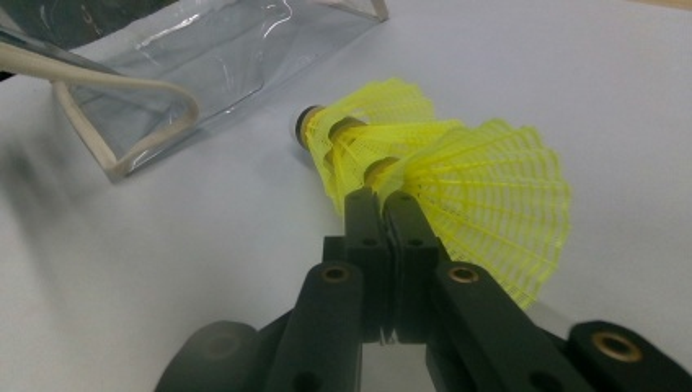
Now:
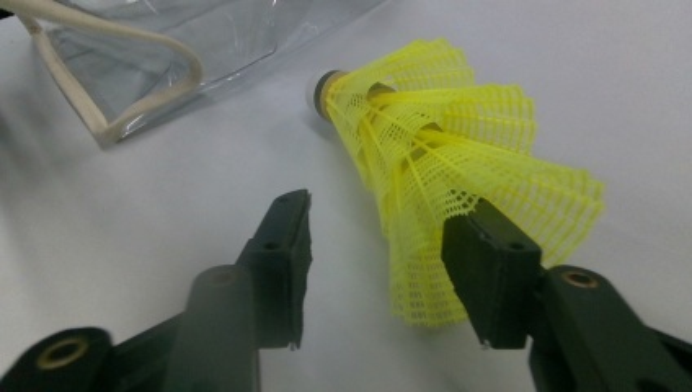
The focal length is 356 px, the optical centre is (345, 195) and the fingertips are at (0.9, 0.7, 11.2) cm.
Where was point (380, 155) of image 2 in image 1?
[344, 186]
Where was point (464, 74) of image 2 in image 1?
[423, 104]
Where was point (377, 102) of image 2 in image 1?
[347, 136]
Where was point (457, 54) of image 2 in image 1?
[413, 89]
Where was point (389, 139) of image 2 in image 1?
[350, 173]
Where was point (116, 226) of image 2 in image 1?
[125, 252]
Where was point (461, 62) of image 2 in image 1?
[418, 95]
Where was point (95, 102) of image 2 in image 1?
[106, 141]
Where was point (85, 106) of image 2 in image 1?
[97, 146]
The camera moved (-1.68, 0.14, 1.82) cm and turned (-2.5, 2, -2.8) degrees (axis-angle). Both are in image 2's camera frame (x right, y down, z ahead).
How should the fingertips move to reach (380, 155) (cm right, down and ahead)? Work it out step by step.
In image 1: (344, 186)
Lens distortion: small
Without the rotation = (344, 186) rotated by (2.5, -2, 2.8) degrees = (332, 170)
Parallax in x = 332 - 380 = -48 px
Pixels from centre = 332 - 345 = -13 px
Depth = (focal length * move right - pixels from centre * move ahead) / parallax = (356 * (-1.68) - (-13) * 1.82) / (-48) = (-598.08 - (-23.66)) / (-48) = -574.42 / (-48) = 12.0 cm
Right of the camera = (x - centre x) * depth / focal length = (380 - 345) * 12.0 / 356 = 1.2 cm
Down from the camera = (y - centre y) * depth / focal length = (155 - 195) * 12.0 / 356 = -1.3 cm
Offset = (right, down, depth) - fingertips = (1.2, -1.3, 12.0) - (0.9, 0.7, 11.2) = (0.3, -2.0, 0.8) cm
If I closed now, would that point be between the fingertips? maybe
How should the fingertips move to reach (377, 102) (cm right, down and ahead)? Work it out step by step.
In image 1: (347, 136)
Lens distortion: small
Without the rotation = (347, 136) rotated by (2.5, -2, 2.8) degrees = (338, 120)
Parallax in x = 338 - 377 = -39 px
Pixels from centre = 338 - 345 = -7 px
Depth = (focal length * move right - pixels from centre * move ahead) / parallax = (356 * (-1.68) - (-7) * 1.82) / (-39) = (-598.08 - (-12.74)) / (-39) = -585.34 / (-39) = 15.0 cm
Right of the camera = (x - centre x) * depth / focal length = (377 - 345) * 15.0 / 356 = 1.3 cm
Down from the camera = (y - centre y) * depth / focal length = (102 - 195) * 15.0 / 356 = -3.9 cm
Offset = (right, down, depth) - fingertips = (1.3, -3.9, 15.0) - (0.9, 0.7, 11.2) = (0.4, -4.6, 3.8) cm
If I closed now, would that point be between the fingertips? no
